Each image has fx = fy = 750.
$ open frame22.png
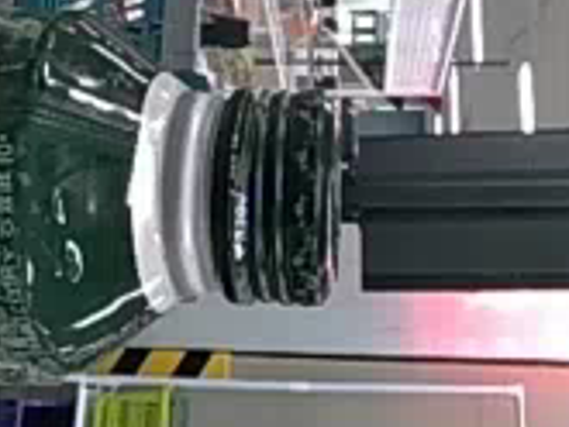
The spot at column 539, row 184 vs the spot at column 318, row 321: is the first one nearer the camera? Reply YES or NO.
YES

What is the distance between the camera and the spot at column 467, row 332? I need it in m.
Roughly 2.21 m

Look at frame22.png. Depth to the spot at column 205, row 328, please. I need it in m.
Roughly 2.29 m

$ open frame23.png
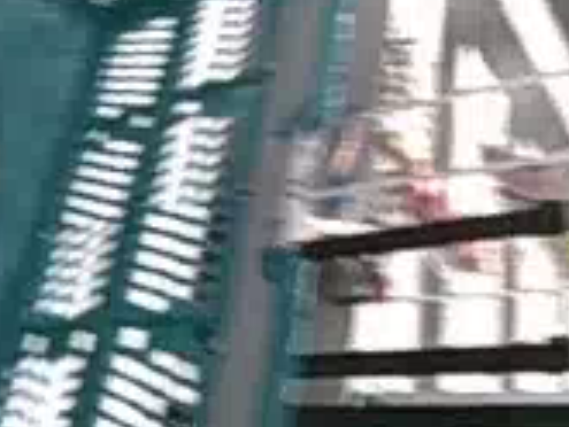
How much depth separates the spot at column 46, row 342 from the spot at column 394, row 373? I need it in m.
Roughly 1.24 m

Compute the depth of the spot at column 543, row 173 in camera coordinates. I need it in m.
Roughly 2.00 m

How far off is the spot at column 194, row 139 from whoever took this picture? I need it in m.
Roughly 0.51 m

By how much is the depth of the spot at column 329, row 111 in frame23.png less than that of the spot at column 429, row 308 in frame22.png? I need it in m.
1.77 m

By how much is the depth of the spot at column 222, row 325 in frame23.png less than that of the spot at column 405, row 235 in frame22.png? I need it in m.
1.13 m

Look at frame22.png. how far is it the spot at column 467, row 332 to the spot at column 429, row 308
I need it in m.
Roughly 0.12 m

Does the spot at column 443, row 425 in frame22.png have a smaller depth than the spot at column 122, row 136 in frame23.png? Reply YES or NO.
NO

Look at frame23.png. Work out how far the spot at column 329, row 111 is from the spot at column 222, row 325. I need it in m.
Roughly 0.15 m

